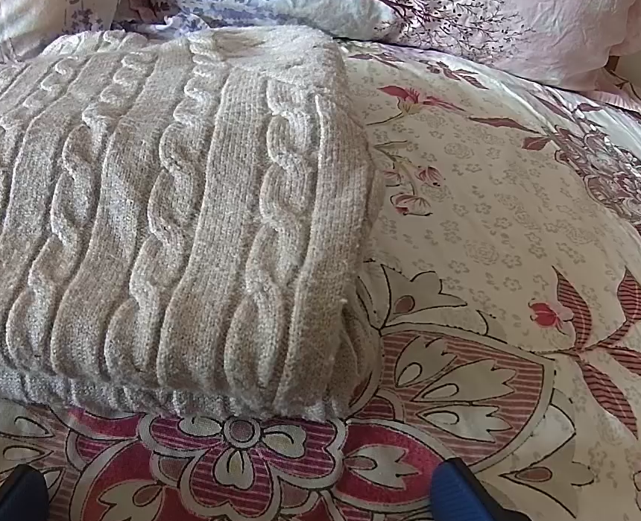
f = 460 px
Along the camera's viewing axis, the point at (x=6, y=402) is 0.105 m out.
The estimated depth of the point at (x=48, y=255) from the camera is 0.096 m.
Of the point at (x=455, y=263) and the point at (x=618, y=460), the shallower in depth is the point at (x=618, y=460).
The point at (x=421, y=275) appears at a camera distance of 0.162 m.
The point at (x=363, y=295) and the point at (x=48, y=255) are 0.097 m apart.
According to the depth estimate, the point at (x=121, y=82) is 0.144 m from the camera.
